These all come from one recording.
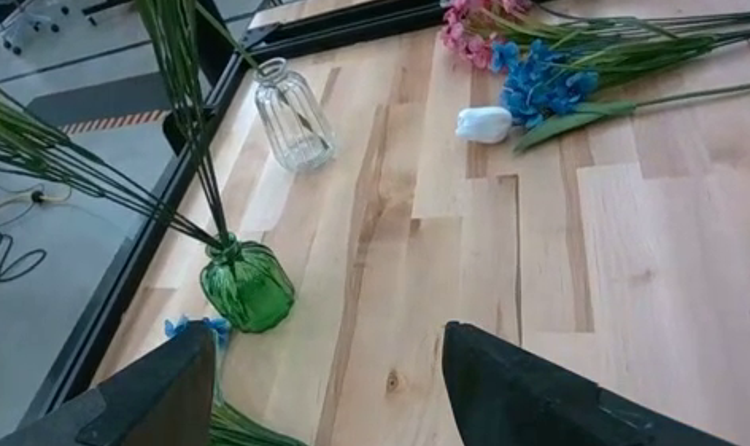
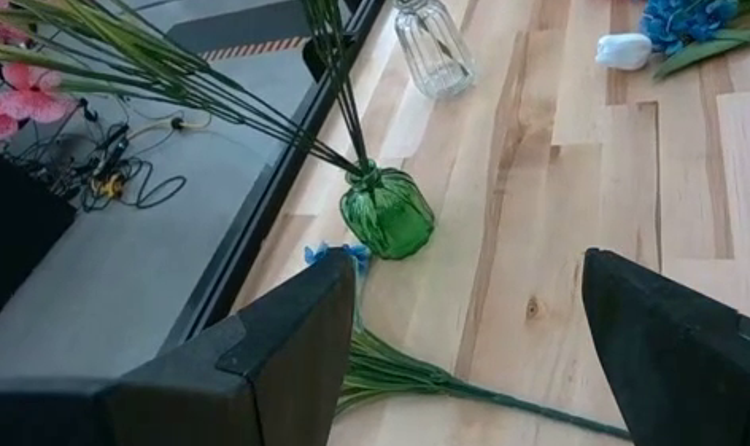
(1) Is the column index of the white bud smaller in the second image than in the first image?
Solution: no
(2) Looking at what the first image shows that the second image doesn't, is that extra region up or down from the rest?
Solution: up
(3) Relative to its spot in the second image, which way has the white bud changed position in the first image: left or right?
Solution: left
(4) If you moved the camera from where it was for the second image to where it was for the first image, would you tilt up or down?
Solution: up
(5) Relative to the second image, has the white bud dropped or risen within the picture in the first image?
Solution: dropped
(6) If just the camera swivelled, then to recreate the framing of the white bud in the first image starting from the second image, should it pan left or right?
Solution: right
